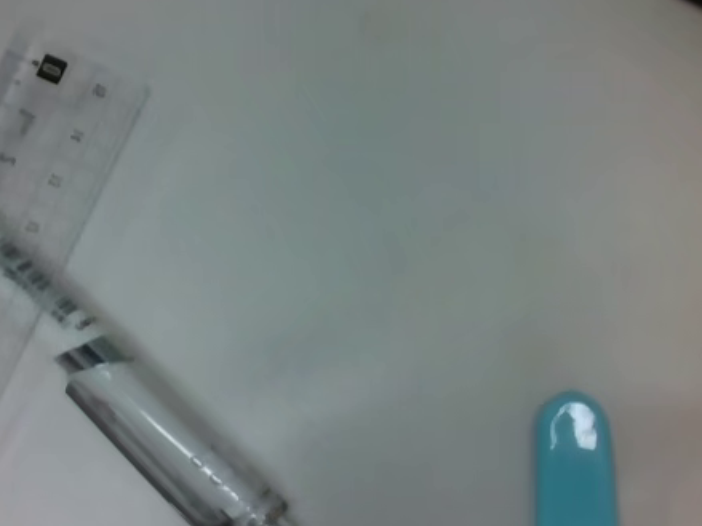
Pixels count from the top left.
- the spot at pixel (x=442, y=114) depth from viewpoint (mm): 211
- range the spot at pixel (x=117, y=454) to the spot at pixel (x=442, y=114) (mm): 98
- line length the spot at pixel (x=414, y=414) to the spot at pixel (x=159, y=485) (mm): 53
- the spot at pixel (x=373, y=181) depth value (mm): 207
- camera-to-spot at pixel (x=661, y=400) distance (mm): 200
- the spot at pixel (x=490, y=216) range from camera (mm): 207
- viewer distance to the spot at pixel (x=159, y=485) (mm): 190
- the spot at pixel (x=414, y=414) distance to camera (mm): 198
